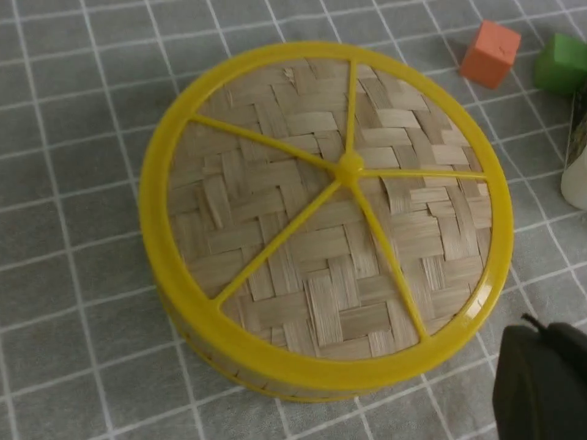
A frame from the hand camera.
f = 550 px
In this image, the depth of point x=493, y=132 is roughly 18.3 in.
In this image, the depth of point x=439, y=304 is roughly 11.9 in.
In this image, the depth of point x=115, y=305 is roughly 14.3 in.
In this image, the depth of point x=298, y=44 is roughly 14.4 in.
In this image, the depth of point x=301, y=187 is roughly 12.3 in.
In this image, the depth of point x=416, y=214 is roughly 12.7 in.
